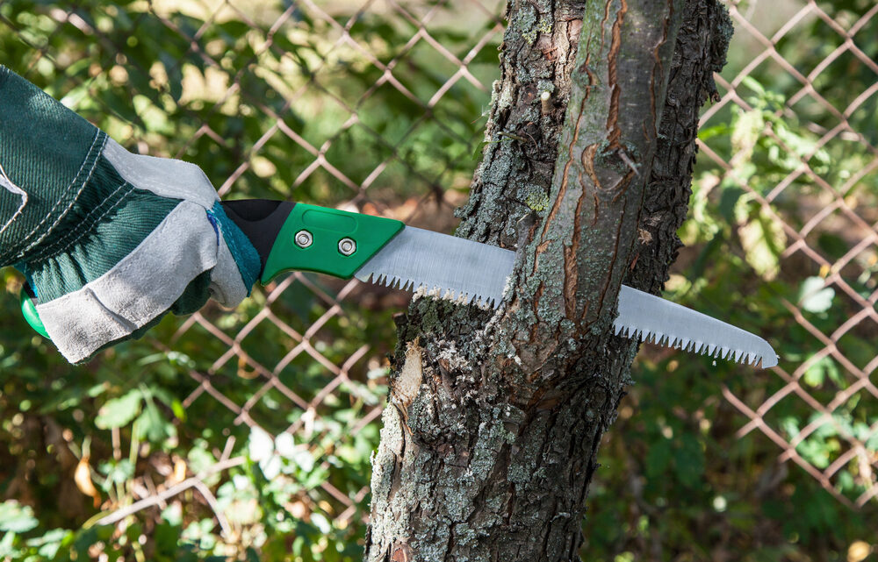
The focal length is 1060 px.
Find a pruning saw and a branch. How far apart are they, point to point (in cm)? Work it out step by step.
Pruning saw: pixel (443, 273), depth ≈ 49.6 cm
Branch: pixel (179, 490), depth ≈ 72.7 cm
Offset in the image plane ≈ 23.3 cm
Depth offset = 72.7 - 49.6 = 23.1 cm
Total distance = √(offset in the image plane² + depth offset²) = √(23.3² + 23.1²) = 32.8 cm
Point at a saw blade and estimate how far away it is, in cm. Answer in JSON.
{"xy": [494, 268], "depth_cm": 48.2}
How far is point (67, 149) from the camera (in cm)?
45.3
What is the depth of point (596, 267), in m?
0.423
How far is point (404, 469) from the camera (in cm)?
49.7
